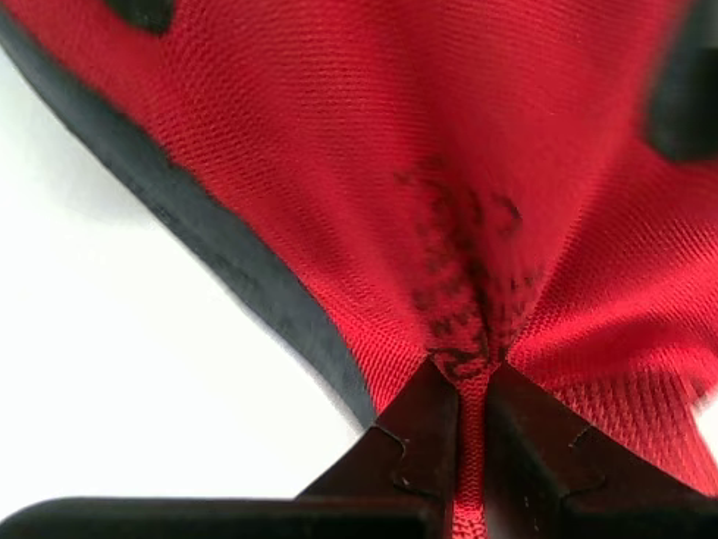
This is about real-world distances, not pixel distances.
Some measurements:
How far do you reckon point (38, 410) is from point (190, 431)?
Approx. 0.036 m.

How far do you reckon point (49, 448) is from point (100, 447)?
Approx. 0.012 m.

How far do you reckon point (74, 338) is from point (176, 369)?
Approx. 0.025 m.

depth from camera for point (567, 453)
Approx. 0.064 m.

Depth estimate for point (74, 338), please.
Approx. 0.142 m.

What's the camera depth reading for point (176, 369)?
Approx. 0.148 m.

